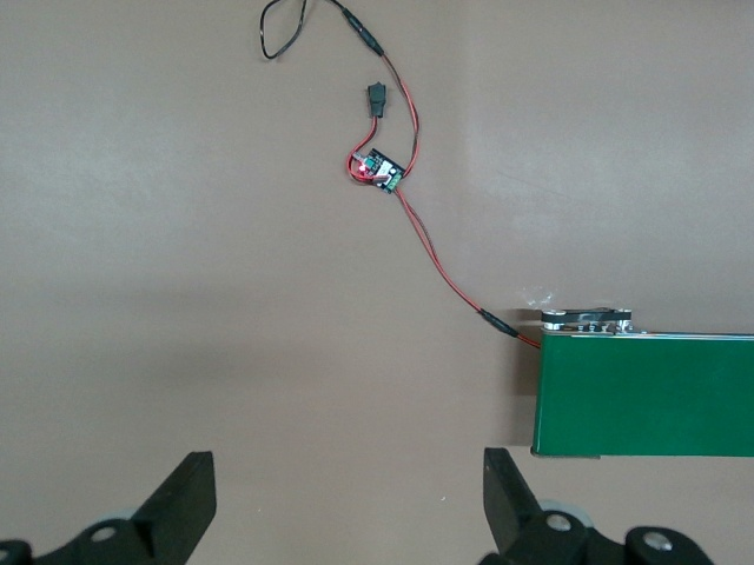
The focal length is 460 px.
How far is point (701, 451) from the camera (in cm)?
55.0
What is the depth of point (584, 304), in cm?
59.8
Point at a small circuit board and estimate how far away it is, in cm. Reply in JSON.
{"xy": [389, 173], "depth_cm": 55.8}
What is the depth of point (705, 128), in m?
0.572
